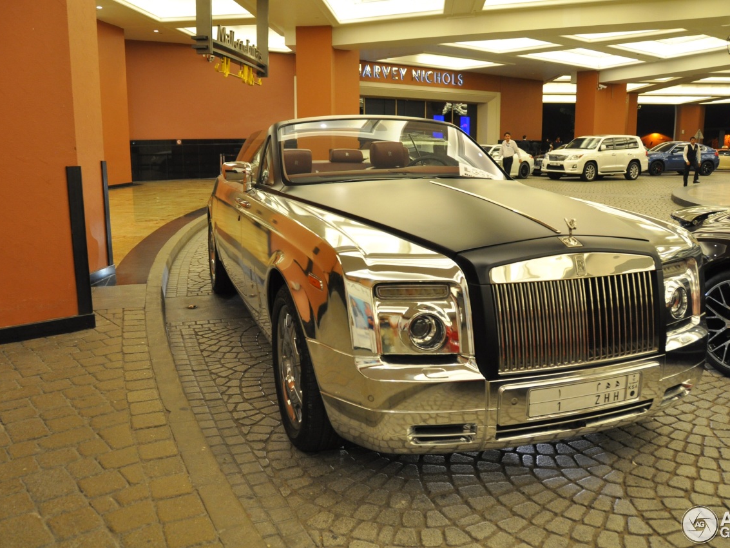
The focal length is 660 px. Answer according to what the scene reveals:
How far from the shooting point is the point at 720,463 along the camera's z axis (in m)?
3.06

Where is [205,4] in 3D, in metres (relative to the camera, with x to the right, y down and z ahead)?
(-2.63, -4.43, 10.81)

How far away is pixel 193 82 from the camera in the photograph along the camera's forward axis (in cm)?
2259

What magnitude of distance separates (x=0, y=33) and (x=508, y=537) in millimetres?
4437

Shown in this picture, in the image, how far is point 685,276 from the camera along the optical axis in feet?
10.0

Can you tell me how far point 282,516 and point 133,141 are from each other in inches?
840

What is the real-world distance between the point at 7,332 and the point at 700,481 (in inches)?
171

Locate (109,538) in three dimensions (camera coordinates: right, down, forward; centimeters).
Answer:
(-90, 93, 232)

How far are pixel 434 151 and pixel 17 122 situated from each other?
2.90 m

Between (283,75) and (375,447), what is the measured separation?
917 inches

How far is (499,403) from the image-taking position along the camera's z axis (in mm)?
2544

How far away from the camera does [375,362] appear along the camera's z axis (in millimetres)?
2557

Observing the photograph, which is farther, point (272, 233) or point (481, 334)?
point (272, 233)

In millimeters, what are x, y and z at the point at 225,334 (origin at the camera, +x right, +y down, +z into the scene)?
(-1107, 479, 5217)

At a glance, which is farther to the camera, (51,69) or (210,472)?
(51,69)

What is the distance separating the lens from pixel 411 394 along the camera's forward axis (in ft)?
8.25

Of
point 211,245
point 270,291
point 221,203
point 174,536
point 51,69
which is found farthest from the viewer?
point 211,245

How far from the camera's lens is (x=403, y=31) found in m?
18.8

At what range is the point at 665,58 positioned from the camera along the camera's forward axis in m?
26.7

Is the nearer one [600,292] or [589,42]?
[600,292]

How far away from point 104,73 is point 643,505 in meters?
18.9

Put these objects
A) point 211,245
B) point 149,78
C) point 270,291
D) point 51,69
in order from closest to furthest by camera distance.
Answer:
point 270,291, point 51,69, point 211,245, point 149,78

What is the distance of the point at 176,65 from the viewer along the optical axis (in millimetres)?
22209
